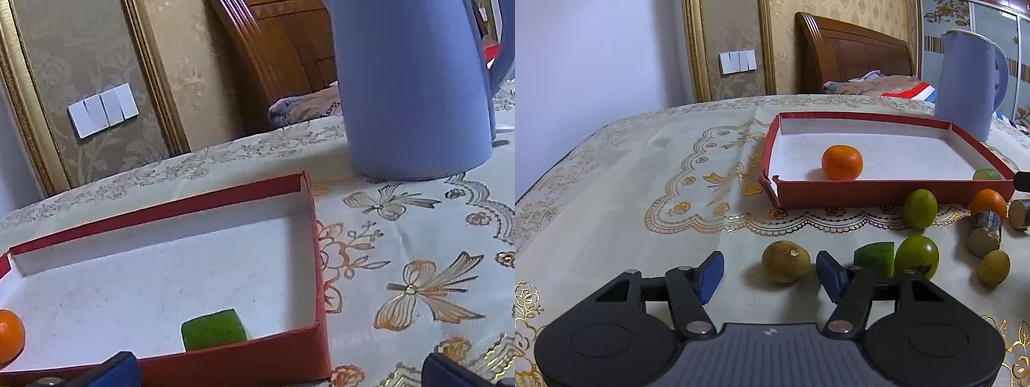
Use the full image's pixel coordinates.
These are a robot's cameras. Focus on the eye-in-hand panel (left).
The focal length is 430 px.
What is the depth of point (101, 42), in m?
0.918
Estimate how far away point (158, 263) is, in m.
0.338
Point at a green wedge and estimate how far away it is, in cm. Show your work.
Location: (214, 328)
Edge pixels: (182, 339), (243, 323)
Span in pixels = sqrt((243 - 182)**2 + (339 - 323)**2) = 63 px
True span ~ 3.1 cm
Depth = focal length * true span / span in pixels = 430 * 3.1 / 63 = 21.2 cm
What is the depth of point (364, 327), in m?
0.221
